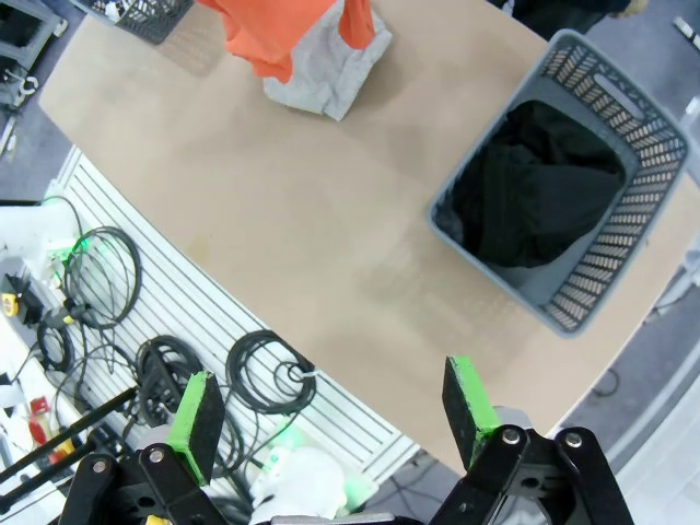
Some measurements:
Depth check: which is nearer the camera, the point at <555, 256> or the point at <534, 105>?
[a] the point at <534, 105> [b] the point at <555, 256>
a
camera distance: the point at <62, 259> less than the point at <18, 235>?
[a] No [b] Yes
a
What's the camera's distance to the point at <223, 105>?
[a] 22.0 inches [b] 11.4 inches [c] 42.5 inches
a
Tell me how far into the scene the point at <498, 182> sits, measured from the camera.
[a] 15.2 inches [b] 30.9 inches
a
